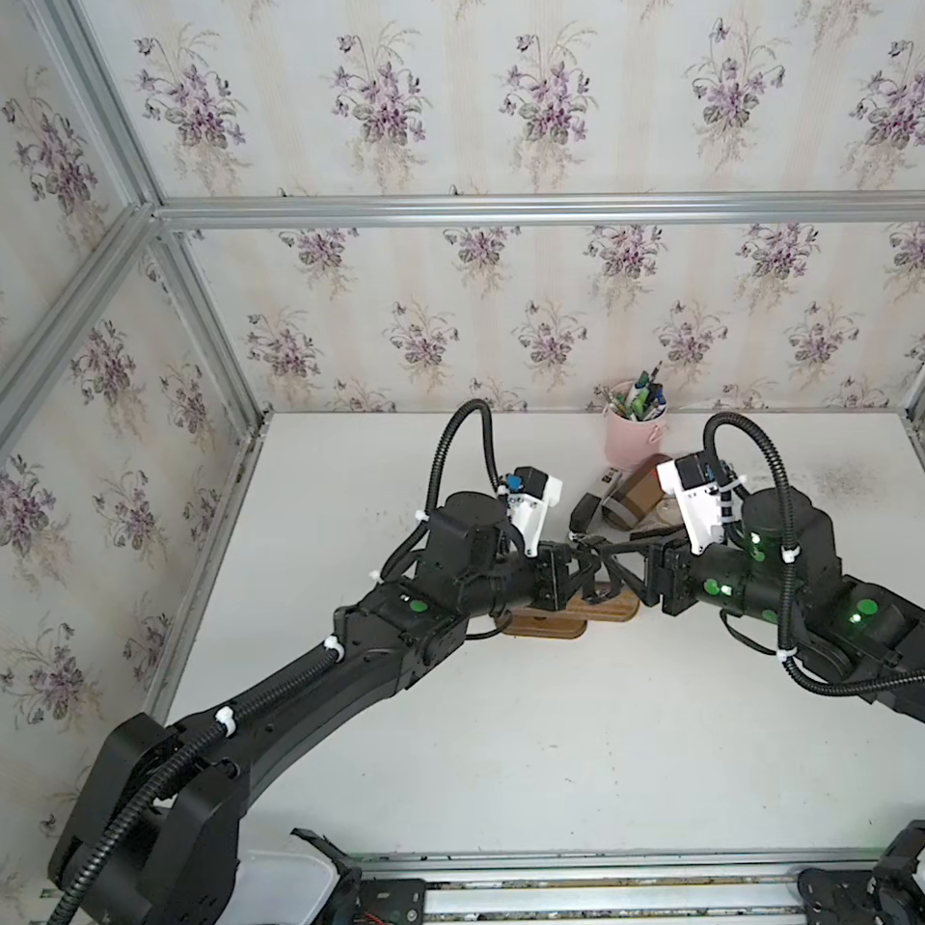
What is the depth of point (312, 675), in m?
0.510
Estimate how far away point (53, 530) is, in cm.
79.4
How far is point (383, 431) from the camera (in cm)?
123.0
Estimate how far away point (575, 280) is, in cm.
107.4
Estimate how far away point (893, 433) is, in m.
1.208
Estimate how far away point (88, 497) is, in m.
0.860
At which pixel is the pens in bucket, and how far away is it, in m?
(645, 399), 1.069 m
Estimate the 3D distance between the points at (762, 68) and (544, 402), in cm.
59.1
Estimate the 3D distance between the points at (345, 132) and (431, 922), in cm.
93.5
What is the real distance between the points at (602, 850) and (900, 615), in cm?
45.4
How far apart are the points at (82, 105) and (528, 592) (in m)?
0.769
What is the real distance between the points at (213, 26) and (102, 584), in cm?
67.4
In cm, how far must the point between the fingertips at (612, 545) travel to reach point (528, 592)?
9.9
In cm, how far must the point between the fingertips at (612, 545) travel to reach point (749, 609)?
16.6
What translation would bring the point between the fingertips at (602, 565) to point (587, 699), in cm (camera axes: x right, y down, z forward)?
-1.3, 18.5, 11.3
